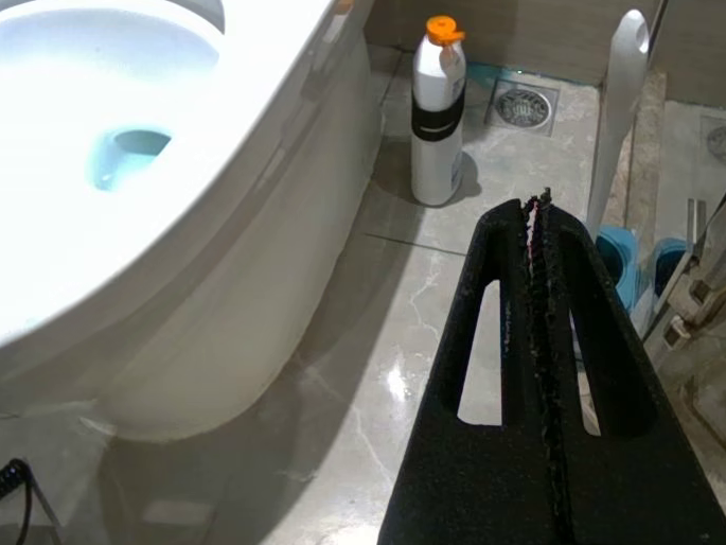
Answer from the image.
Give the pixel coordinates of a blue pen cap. not in the image
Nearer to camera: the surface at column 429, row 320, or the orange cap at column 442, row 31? the orange cap at column 442, row 31
